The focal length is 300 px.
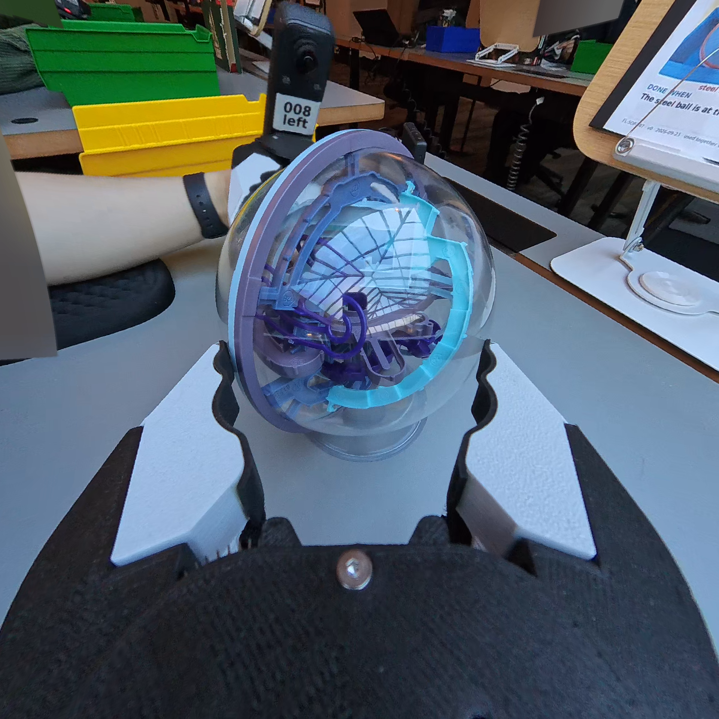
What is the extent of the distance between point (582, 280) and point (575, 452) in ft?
1.28

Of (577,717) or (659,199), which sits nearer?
(577,717)

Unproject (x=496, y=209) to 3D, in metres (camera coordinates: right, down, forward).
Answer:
(0.228, -0.250, 0.502)

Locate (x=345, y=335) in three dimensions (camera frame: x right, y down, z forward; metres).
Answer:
(-0.006, -0.010, 0.126)

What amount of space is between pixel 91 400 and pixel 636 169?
0.53 m

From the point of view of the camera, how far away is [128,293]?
304mm

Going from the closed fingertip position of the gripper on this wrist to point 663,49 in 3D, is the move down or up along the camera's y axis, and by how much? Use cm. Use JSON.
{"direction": "up", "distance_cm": 25.1}

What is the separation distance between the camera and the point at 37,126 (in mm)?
478

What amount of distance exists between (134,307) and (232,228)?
0.763ft

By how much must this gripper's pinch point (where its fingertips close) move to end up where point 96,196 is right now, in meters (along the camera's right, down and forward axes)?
(-0.242, -0.138, 0.127)

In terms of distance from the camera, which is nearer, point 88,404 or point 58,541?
point 58,541

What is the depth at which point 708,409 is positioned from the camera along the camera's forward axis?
263 mm

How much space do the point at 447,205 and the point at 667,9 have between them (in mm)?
340

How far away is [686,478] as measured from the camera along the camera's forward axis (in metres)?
0.22

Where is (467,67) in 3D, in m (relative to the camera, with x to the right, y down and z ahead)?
(0.544, -1.464, 1.513)

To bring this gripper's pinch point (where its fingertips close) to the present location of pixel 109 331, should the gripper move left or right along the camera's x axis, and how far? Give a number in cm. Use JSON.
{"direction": "left", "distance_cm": 24.0}

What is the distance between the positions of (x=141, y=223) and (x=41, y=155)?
15.37 inches

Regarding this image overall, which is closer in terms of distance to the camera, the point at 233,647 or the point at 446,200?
the point at 233,647

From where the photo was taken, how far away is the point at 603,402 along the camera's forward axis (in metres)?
0.26

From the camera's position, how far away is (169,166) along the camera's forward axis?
1.188 feet

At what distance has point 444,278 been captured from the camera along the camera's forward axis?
0.433ft

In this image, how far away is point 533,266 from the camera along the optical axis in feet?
1.31

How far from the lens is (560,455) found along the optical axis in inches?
2.93

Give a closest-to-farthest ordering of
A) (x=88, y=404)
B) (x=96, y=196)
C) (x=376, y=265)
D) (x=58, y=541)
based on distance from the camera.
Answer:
(x=58, y=541)
(x=376, y=265)
(x=88, y=404)
(x=96, y=196)

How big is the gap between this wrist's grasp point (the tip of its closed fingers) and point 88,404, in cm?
24.1

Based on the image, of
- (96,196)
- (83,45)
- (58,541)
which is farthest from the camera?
(83,45)

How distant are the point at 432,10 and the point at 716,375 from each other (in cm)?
352.8
